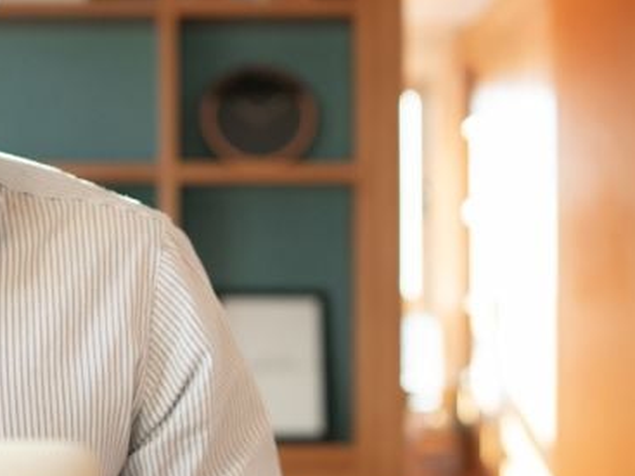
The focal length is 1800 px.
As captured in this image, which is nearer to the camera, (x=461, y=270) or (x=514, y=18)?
(x=514, y=18)

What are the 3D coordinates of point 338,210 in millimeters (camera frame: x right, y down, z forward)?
(60, -83, 5483)

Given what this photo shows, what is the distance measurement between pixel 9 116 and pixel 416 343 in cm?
519

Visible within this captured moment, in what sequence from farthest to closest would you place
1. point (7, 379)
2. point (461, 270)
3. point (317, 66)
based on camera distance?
point (461, 270) > point (317, 66) > point (7, 379)

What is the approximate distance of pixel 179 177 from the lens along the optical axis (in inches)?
202

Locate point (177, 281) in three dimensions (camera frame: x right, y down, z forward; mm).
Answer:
(-113, 35, 1453)

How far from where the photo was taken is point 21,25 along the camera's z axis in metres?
5.32

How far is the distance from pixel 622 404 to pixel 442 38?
4.49 metres

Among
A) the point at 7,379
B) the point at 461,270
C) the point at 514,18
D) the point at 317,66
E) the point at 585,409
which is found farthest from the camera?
the point at 461,270

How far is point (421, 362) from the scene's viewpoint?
10.2 metres

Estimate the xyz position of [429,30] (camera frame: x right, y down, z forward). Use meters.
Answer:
(0.61, -1.15, 10.13)

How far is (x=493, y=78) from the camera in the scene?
8817mm

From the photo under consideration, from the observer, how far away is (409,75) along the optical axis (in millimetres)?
10626

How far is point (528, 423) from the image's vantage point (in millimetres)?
7735

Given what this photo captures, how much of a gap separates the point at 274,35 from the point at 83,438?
162 inches

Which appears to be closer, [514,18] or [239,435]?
[239,435]

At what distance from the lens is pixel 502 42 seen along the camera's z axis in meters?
8.56

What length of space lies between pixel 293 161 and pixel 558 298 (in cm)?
200

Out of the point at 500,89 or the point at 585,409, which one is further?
the point at 500,89

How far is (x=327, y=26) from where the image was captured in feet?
18.0

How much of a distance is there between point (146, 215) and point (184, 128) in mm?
3980

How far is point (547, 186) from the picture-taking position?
714 cm

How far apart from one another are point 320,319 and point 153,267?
3969mm
